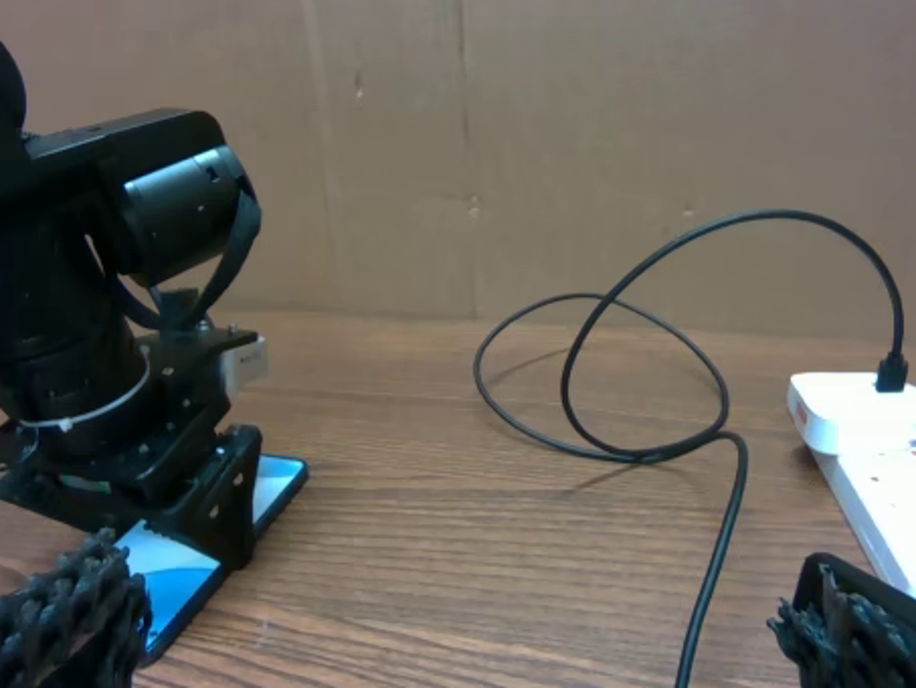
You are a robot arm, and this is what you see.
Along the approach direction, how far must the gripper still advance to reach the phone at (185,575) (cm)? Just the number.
18.4
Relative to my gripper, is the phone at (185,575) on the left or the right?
left
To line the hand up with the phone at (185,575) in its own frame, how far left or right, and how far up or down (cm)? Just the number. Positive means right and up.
(-15.2, -17.8)
